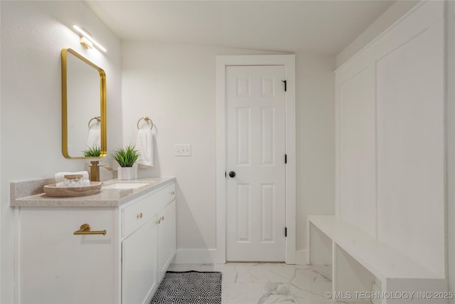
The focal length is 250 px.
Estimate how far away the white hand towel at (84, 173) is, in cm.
156.3
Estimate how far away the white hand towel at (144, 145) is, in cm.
251.6
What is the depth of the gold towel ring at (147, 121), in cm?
259.6
